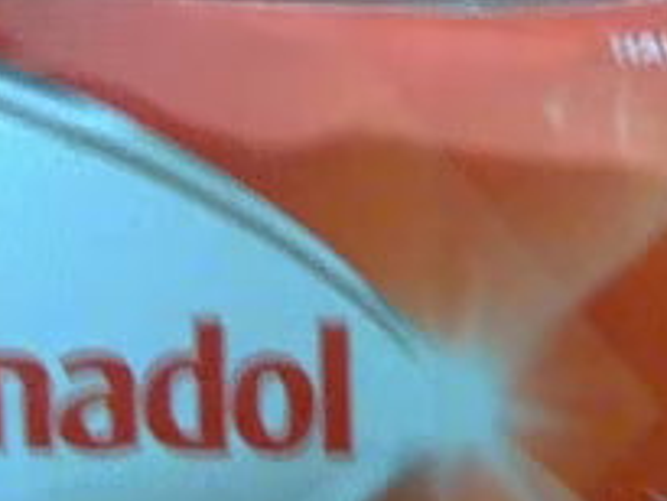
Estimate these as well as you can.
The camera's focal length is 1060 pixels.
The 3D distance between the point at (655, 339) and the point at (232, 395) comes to 1.1 in.
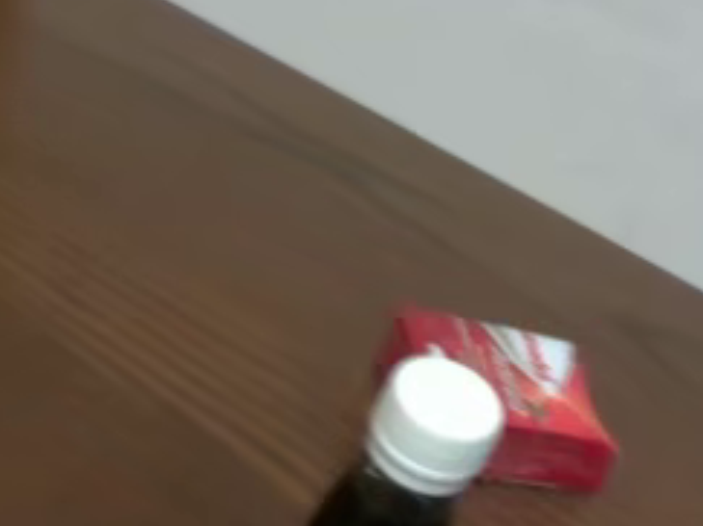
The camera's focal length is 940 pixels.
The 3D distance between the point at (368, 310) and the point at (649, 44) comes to 10.4 in.
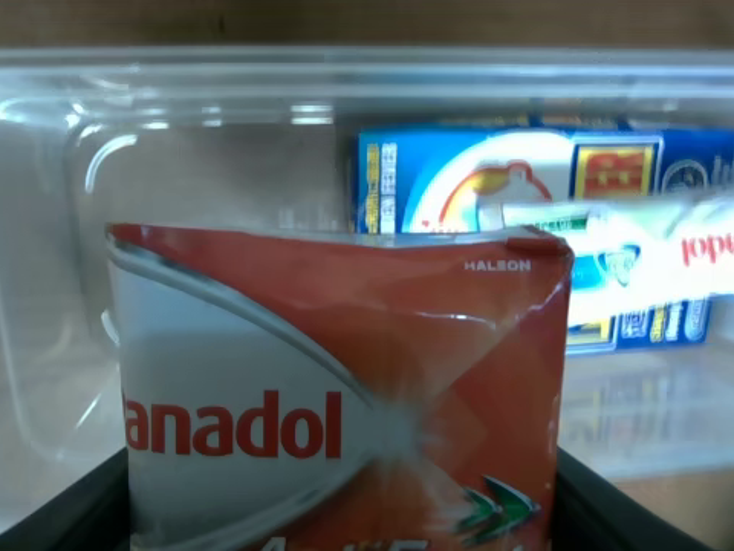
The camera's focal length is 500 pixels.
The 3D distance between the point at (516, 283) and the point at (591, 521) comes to 1.3 in.
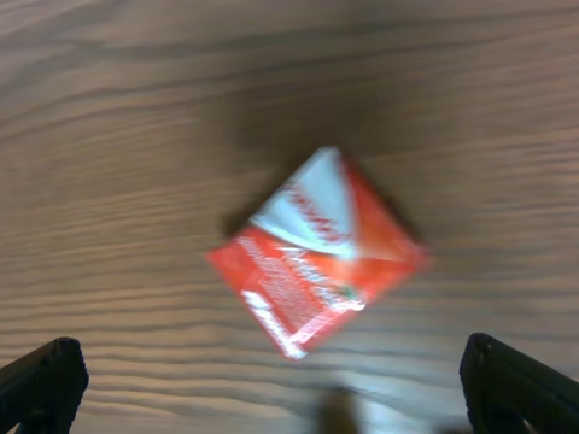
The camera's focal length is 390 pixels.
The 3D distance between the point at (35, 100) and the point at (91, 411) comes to 8.8 in.
